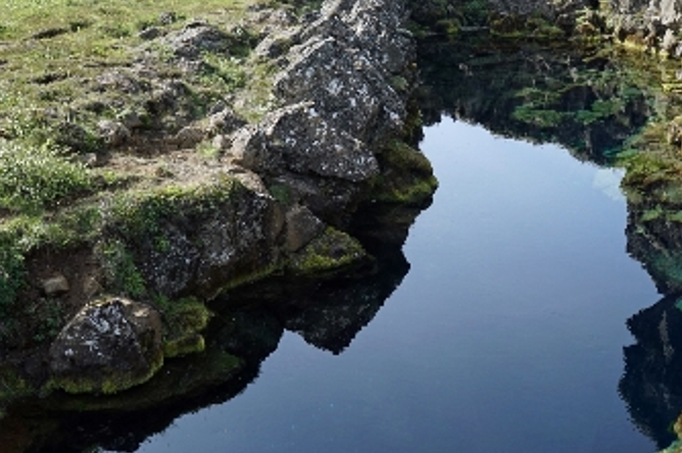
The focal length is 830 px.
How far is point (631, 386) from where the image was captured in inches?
1118

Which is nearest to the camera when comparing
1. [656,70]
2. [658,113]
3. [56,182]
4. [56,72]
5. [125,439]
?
[125,439]

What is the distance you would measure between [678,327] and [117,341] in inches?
828

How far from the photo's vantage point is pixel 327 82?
43626mm

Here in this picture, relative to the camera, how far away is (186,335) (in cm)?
3176

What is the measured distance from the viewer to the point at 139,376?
2977cm

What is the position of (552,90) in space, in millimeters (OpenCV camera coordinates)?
(17888, -11528, 68625)

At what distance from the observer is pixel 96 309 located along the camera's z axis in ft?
97.2

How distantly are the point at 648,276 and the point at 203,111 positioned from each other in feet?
77.2

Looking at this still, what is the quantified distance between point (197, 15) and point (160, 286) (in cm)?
3105

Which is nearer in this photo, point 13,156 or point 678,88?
point 13,156

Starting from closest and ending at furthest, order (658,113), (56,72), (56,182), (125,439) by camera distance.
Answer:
(125,439) → (56,182) → (56,72) → (658,113)

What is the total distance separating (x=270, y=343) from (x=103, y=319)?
669cm

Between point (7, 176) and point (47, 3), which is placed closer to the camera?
point (7, 176)

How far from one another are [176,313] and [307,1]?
1690 inches

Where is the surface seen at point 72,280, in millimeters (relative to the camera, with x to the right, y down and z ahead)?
(-9484, 1947, 30963)

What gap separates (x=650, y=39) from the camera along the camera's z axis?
7434 centimetres

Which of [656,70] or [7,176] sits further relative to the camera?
[656,70]

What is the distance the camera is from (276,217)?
36841mm

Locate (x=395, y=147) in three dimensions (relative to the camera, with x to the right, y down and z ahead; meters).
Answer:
(3.15, -4.51, 47.57)

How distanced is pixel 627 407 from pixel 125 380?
56.8 feet

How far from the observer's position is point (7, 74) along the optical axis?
4325cm

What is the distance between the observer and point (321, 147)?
39209mm
